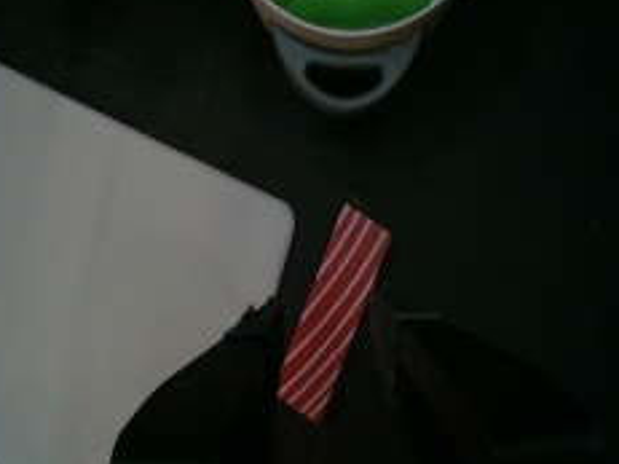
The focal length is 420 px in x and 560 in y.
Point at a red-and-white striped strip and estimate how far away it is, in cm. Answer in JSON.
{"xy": [333, 315], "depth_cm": 20.0}
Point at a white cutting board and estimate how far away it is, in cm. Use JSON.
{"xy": [84, 229], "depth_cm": 21.7}
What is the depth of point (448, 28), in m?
0.202
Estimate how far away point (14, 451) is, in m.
0.219
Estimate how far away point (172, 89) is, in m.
0.216
